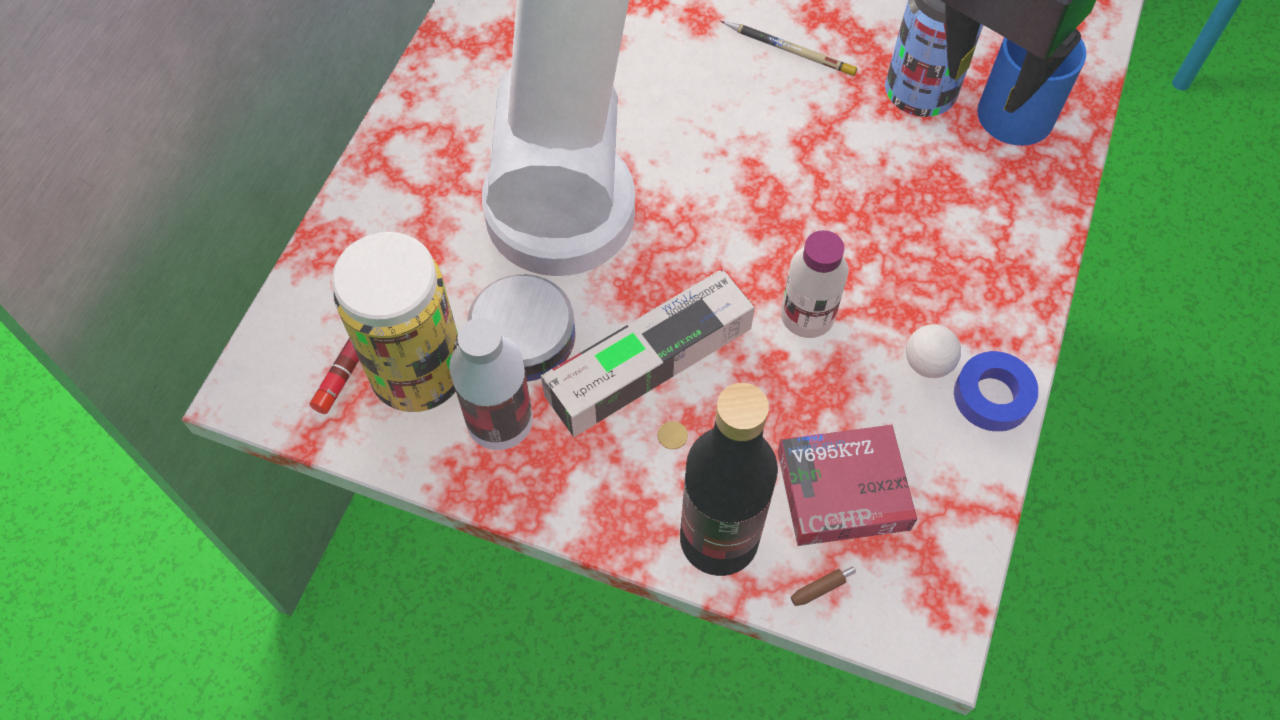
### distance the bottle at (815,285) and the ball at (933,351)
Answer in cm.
10.8

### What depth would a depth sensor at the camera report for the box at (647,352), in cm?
93.6

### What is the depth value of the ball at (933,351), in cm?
93.4

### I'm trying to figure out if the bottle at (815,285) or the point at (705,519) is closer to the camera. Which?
point at (705,519)

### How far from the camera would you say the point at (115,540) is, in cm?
156.7

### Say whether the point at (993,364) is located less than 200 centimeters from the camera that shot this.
yes

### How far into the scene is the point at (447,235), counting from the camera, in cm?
103.1

